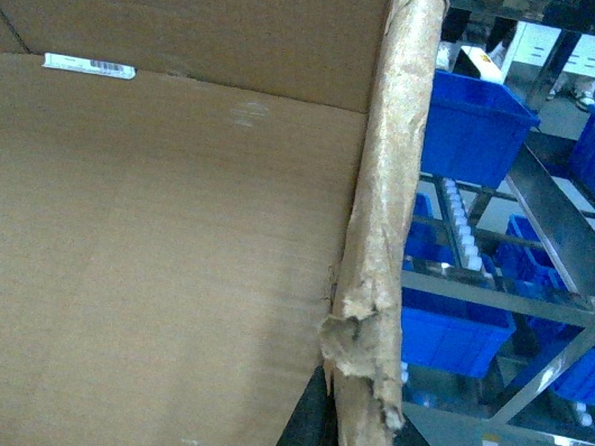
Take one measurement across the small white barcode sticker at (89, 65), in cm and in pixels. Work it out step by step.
Actual span ≈ 6.8 cm
Opposite edges: (44, 59), (135, 73)
Span in the image = √((135 - 44)² + (73 - 59)²) = 92 px
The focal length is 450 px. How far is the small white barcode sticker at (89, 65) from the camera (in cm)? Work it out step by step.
Depth = focal length · actual span / span in the image = 450 · 6.8 / 92 = 33.3 cm
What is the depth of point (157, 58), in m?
0.302
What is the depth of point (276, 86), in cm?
30.0
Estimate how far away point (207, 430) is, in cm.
23.2
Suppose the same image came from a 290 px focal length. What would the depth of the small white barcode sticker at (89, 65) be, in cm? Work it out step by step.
Depth = focal length · actual span / span in the image = 290 · 6.8 / 92 = 21.4 cm
